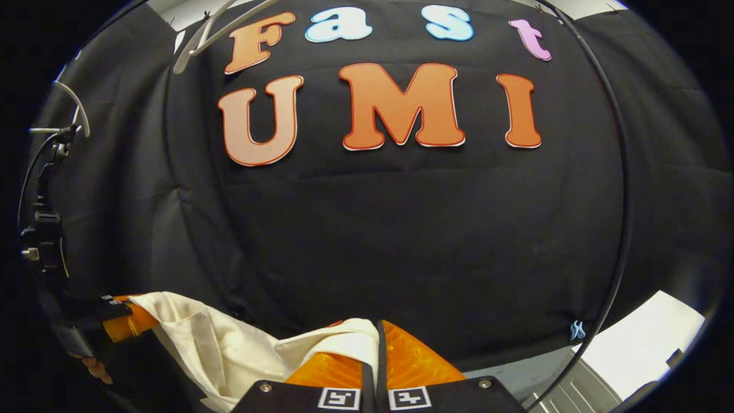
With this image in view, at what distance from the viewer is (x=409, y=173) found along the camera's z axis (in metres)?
0.687

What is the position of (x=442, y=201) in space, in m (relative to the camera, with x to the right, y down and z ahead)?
(0.225, -0.019, 0.695)

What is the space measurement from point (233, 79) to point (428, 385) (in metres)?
0.974

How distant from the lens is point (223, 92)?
0.661 metres

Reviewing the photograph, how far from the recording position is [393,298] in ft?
2.496

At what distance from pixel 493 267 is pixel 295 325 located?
0.798 metres

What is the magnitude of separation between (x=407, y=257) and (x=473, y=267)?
23.2 centimetres

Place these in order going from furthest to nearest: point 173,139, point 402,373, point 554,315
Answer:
point 554,315 → point 173,139 → point 402,373

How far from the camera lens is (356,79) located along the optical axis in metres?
0.648

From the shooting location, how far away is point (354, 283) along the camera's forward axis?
75.9 cm

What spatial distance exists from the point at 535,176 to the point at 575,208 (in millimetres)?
260

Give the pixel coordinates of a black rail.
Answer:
(627, 191)

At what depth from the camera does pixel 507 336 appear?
2.516 ft

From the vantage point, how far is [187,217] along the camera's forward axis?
2.208ft

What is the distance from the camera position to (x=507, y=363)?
0.776 m

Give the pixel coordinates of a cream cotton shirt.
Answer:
(224,347)

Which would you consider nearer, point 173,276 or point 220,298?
point 173,276

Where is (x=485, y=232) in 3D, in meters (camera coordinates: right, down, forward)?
(0.378, 0.091, 0.702)
